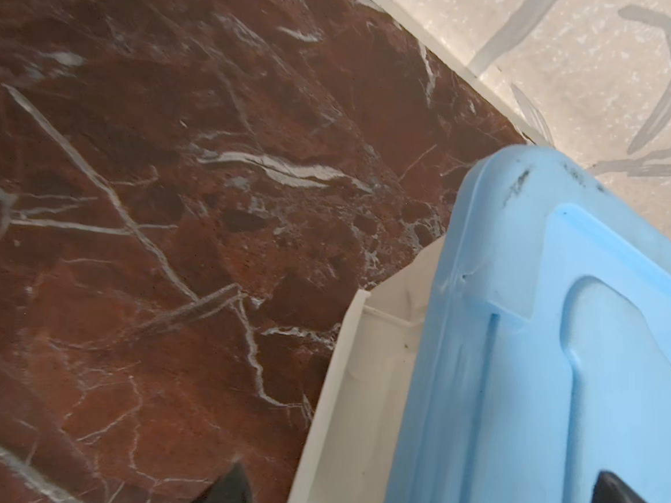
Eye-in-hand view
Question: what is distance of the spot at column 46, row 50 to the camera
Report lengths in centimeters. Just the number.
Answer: 26.5

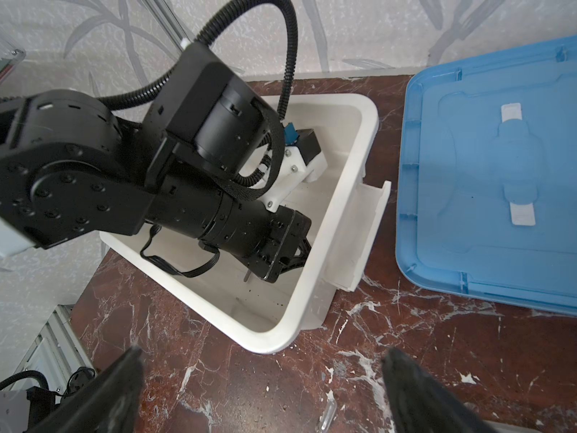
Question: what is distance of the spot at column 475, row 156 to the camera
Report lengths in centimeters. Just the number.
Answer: 35.4

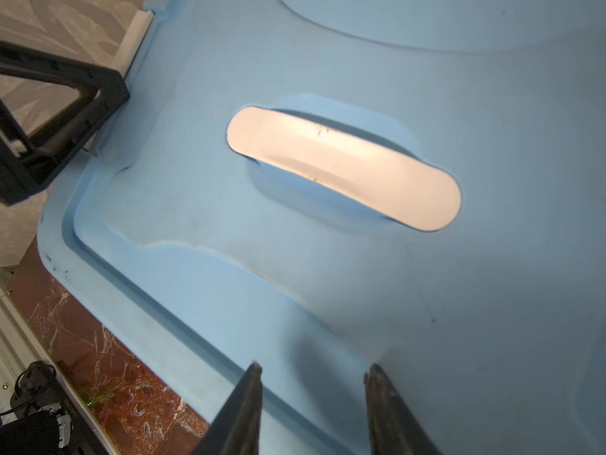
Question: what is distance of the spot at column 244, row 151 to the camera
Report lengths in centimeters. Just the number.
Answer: 13.0

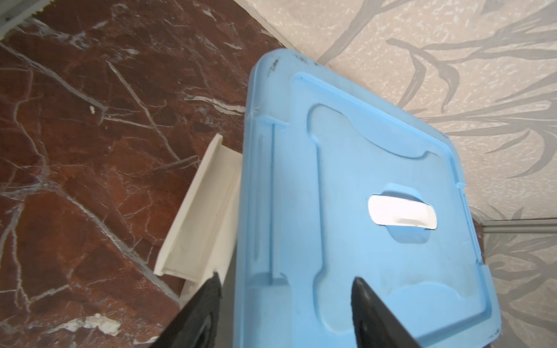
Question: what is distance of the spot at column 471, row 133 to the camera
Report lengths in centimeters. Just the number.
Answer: 50.1

